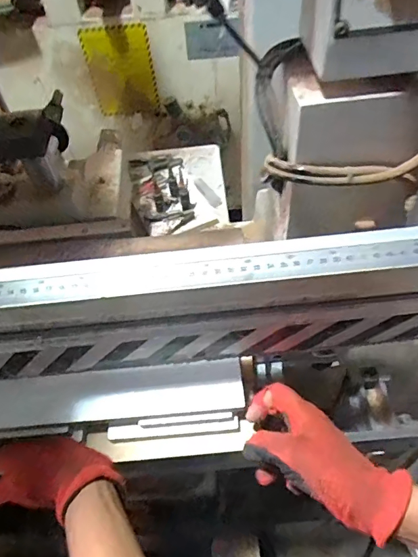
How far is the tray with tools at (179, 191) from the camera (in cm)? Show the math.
Opposite edges: (132, 196), (224, 185)
True size ≈ 18.7 cm
Apparent size = √((224 - 132)² + (196 - 185)²) = 93 px
Focal length ≈ 430 px
Distance from the camera = focal length × true size / apparent size = 430 × 18.7 / 93 = 86.5 cm
